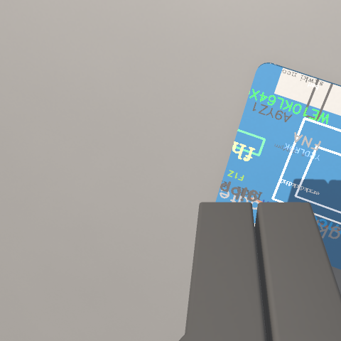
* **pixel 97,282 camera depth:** 18 centimetres
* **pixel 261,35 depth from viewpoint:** 11 centimetres
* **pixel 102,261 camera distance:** 18 centimetres
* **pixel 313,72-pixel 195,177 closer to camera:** Pixel 313,72
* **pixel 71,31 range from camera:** 13 centimetres
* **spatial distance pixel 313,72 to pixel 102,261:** 10 centimetres
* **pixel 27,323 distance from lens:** 21 centimetres
